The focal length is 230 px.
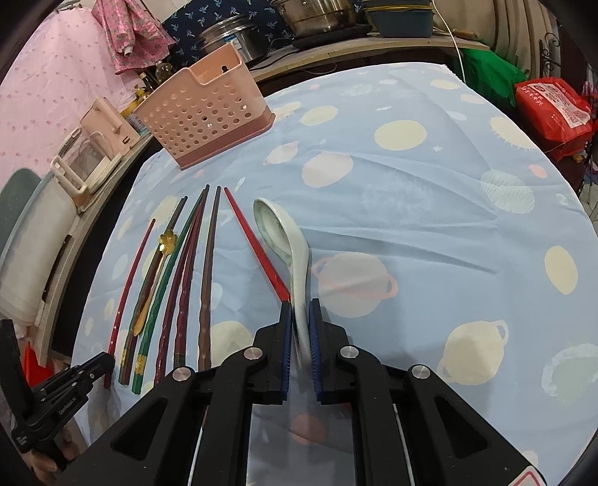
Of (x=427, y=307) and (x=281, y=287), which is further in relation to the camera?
(x=281, y=287)

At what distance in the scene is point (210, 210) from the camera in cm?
23.2

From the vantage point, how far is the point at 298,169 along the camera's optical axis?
0.207 m

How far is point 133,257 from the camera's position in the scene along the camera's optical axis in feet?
0.851

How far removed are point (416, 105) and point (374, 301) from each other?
23.5 centimetres

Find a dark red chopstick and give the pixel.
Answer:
(258, 247)

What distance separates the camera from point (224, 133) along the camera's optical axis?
0.959ft

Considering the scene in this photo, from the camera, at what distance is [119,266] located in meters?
0.270

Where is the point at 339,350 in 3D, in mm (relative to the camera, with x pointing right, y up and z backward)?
(13, -34, -73)

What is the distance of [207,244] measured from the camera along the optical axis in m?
0.194

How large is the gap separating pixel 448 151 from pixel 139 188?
57.1 cm

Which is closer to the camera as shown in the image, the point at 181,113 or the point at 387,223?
the point at 387,223

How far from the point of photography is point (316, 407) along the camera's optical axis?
9.9 cm

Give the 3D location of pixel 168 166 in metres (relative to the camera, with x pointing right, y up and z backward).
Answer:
(-0.276, 0.176, -0.402)

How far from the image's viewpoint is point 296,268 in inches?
5.34

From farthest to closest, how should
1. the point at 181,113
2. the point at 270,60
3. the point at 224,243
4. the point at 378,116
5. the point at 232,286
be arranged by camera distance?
the point at 270,60
the point at 181,113
the point at 378,116
the point at 224,243
the point at 232,286

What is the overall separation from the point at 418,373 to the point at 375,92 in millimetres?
330

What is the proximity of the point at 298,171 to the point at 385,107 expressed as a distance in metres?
0.139
